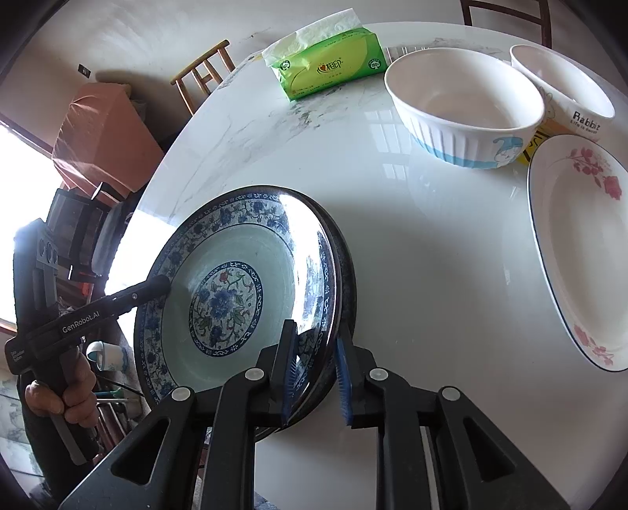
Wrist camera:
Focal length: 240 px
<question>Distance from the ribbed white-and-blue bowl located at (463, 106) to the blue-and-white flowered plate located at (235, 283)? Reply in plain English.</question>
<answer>I get 242 millimeters.</answer>
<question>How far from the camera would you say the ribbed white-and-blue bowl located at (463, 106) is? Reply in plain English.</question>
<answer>Around 142 millimeters.</answer>
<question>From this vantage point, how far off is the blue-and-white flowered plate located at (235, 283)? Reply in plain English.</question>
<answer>176 millimeters or so.</answer>
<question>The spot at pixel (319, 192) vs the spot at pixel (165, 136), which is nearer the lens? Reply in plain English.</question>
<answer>The spot at pixel (319, 192), it seems.</answer>
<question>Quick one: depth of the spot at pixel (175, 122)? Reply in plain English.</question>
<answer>That's 1631 millimeters.</answer>
